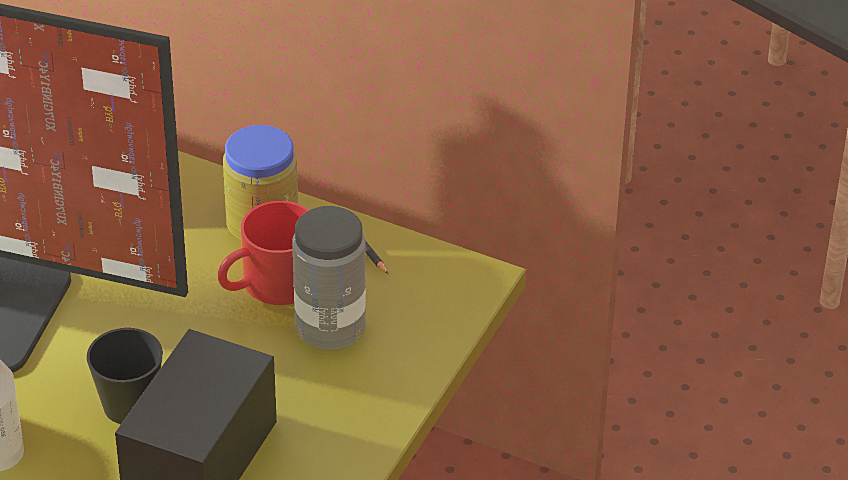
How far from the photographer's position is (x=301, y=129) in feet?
10.447

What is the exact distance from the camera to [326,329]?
2.664m

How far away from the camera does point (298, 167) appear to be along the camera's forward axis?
3.231 metres

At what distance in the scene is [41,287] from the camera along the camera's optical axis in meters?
2.742

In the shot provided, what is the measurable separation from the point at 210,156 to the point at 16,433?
2.670ft

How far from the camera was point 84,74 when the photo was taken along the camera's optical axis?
2.447 m

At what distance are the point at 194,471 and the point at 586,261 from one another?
0.791 meters

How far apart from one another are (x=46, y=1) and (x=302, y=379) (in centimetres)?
81.7

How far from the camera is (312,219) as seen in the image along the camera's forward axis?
262.4 cm

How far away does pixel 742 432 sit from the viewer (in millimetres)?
3432

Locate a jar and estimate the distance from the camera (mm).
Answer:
(257, 171), 2731 mm

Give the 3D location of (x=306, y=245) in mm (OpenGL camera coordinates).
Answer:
(-119, -6, -2597)

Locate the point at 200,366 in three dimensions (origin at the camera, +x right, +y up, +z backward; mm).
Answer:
(-221, -125, -2538)

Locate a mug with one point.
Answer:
[266,253]

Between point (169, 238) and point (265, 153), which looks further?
point (265, 153)

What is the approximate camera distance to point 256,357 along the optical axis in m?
2.547

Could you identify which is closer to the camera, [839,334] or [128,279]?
[128,279]

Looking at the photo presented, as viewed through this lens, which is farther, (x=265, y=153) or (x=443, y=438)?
(x=443, y=438)

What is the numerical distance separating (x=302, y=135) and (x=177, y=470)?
80.6 cm
